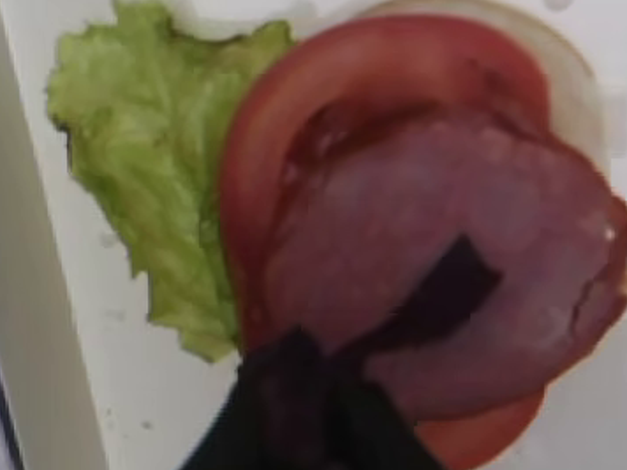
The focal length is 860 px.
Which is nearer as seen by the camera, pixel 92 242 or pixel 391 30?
pixel 391 30

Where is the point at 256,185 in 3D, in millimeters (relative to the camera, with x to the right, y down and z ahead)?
(-10, -9, 155)

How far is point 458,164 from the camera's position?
0.465ft

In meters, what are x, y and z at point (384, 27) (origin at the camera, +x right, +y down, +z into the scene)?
(0.012, -0.035, 0.147)

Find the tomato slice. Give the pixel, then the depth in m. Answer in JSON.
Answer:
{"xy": [346, 74], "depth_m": 0.148}

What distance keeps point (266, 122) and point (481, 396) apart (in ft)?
0.209

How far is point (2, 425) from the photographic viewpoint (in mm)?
193

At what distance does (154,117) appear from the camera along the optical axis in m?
0.176

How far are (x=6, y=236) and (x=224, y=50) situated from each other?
2.65 inches

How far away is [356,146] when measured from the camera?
0.144m

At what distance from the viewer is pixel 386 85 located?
0.148 m

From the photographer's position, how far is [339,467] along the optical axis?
10.7 centimetres

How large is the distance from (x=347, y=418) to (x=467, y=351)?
5.6 centimetres

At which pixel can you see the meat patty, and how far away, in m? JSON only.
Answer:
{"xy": [513, 240], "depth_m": 0.148}

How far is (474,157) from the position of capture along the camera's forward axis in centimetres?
14.2

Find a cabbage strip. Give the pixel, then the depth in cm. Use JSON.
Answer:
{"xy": [437, 305], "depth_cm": 15.0}

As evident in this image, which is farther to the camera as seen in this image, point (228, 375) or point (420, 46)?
point (228, 375)

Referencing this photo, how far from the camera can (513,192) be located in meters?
0.145

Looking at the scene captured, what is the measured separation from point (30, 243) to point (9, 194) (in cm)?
1.3

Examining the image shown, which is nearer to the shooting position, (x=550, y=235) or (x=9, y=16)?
(x=550, y=235)
